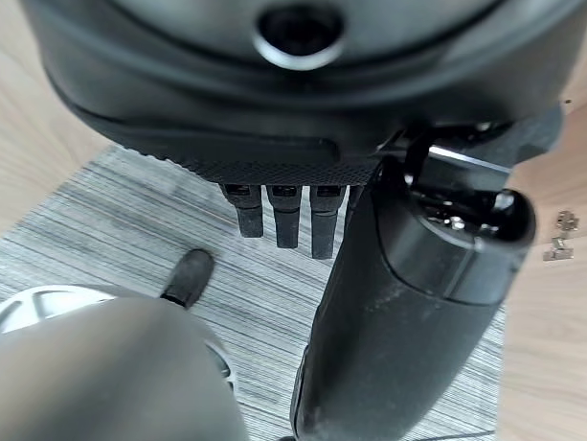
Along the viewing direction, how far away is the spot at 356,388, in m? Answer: 0.071 m
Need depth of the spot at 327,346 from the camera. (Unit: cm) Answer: 7.5 cm
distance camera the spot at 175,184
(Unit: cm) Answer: 60.4 cm
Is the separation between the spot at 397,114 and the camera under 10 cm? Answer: yes
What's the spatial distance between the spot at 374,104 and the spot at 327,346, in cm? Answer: 5.9 cm
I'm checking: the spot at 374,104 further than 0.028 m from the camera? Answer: yes
